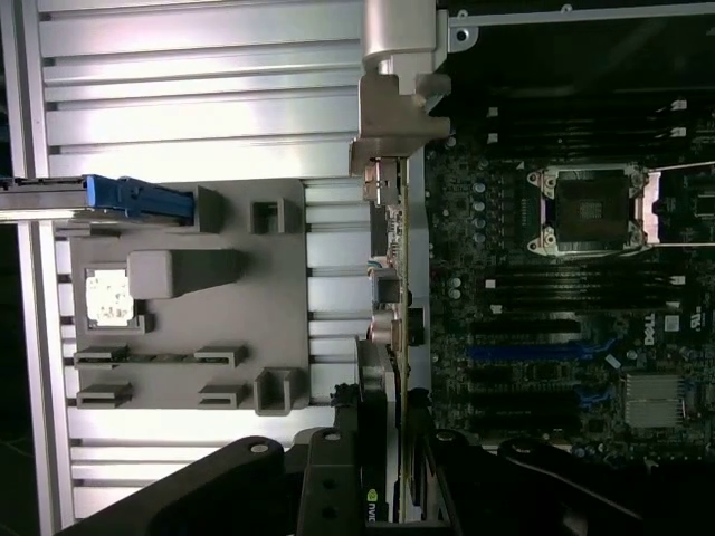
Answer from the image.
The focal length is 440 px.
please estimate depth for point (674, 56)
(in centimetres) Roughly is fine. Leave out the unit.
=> 28
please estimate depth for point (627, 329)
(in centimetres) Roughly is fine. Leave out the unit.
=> 36
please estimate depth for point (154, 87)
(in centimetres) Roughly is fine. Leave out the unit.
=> 39
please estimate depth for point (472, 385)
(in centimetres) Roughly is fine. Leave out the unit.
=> 38
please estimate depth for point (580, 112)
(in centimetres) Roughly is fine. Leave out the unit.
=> 35
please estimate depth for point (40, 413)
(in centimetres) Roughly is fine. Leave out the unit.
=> 42
